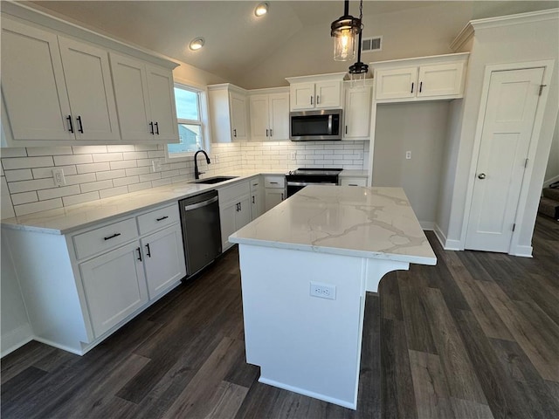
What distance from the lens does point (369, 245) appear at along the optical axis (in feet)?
4.15

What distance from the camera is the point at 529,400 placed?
1544 mm

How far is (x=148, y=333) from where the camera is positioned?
2125 millimetres

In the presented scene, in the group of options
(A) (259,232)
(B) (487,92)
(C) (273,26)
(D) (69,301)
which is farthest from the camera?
(C) (273,26)

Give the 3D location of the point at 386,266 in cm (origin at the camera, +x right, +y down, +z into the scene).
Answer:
(50, 27, 129)

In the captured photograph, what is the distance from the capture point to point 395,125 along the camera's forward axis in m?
4.16

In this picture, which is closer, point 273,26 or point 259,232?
point 259,232

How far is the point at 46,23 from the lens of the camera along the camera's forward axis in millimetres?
1761

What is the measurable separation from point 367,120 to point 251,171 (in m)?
1.98

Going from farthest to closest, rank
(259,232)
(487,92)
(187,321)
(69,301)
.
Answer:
(487,92) → (187,321) → (69,301) → (259,232)

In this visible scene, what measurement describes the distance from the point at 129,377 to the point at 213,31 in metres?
3.54

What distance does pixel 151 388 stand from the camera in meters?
1.65

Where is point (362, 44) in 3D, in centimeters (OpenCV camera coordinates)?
(123, -244, 405)

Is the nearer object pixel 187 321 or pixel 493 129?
pixel 187 321

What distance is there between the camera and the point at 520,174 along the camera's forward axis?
3.18 metres

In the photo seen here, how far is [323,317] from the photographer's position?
1438 millimetres

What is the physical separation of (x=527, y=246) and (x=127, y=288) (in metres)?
4.37

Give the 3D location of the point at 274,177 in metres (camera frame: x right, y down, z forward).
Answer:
(-0.08, -0.51, 4.41)

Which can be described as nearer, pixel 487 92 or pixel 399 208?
pixel 399 208

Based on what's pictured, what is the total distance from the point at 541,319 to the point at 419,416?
1.59 m

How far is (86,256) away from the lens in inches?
71.7

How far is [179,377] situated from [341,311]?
1136 millimetres

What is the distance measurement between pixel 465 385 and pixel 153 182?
3.23 meters
